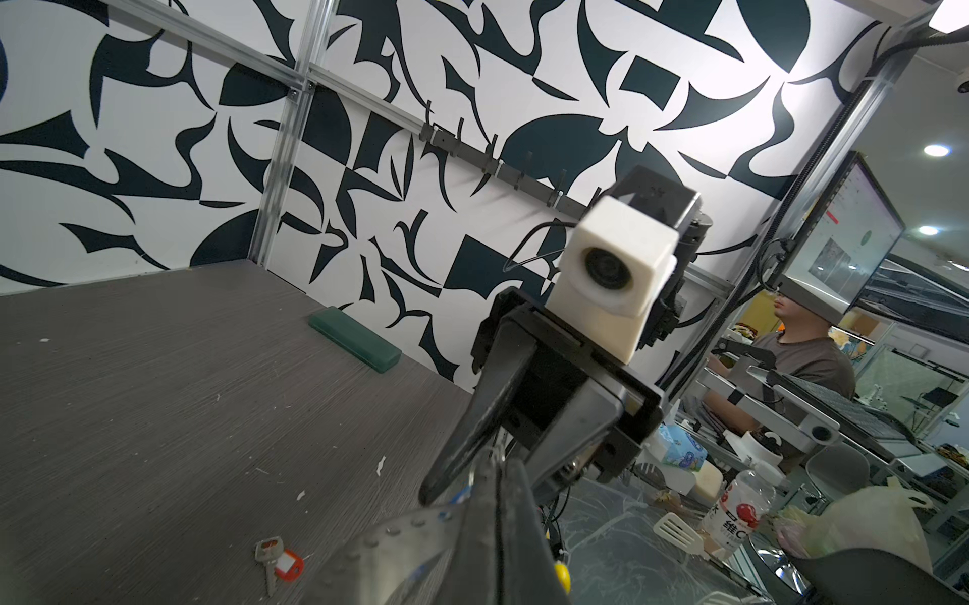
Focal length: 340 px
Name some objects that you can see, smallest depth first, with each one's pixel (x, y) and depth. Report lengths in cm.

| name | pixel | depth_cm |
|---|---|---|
| red key tag | [289, 565] | 35.5 |
| silver key | [267, 551] | 35.7 |
| computer monitor | [851, 229] | 56.2 |
| clear plastic bottle | [739, 511] | 64.3 |
| white slotted spatula | [671, 528] | 65.2 |
| green case | [362, 343] | 70.4 |
| blue tissue pack | [683, 451] | 75.4 |
| white plastic bag | [876, 517] | 96.6 |

